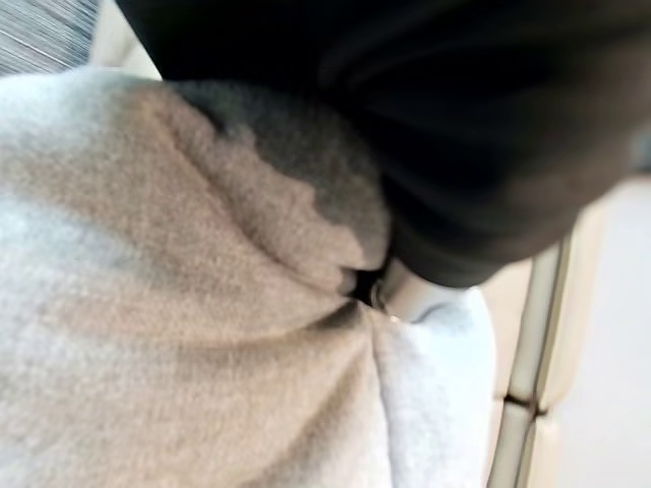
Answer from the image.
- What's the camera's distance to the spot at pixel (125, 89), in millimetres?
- Roughly 66 mm
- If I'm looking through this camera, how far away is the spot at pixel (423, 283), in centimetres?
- Roughly 7.7 cm
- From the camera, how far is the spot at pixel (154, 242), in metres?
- Roughly 0.068 m
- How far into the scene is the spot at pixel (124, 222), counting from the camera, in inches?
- Roughly 2.6 in
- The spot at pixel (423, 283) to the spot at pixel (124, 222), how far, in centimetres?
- Roughly 6.8 cm
